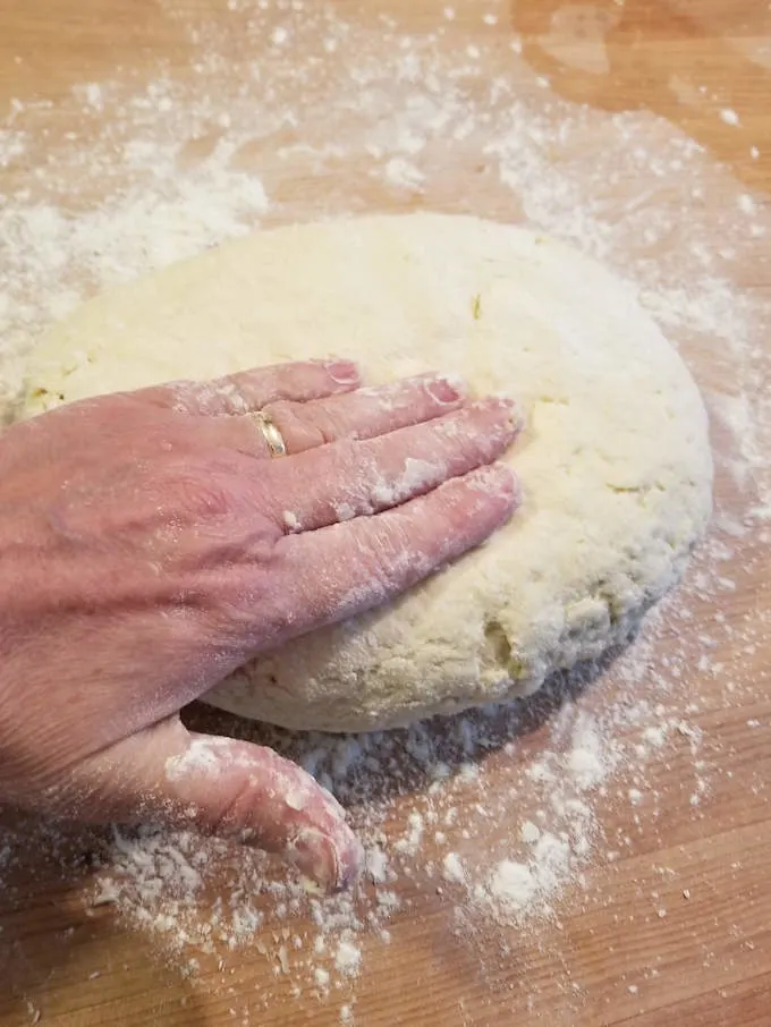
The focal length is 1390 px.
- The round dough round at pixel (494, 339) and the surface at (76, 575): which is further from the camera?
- The farther one is the round dough round at pixel (494, 339).
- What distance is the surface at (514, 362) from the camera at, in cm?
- 44.5 cm.
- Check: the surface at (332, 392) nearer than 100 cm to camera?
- yep
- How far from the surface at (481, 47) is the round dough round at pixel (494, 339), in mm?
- About 203 mm.
